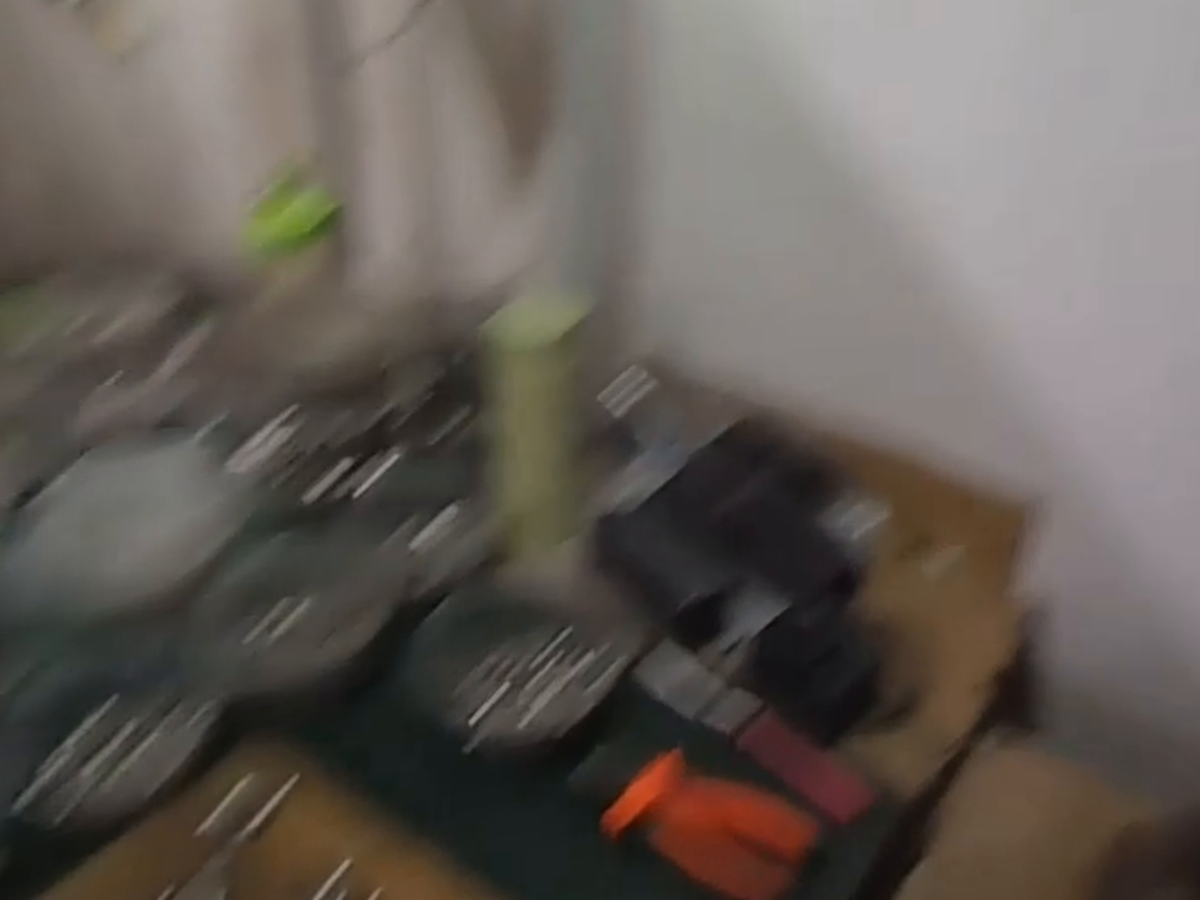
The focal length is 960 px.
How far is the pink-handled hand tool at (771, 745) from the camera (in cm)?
64.8
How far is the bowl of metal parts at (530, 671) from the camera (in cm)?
66.3
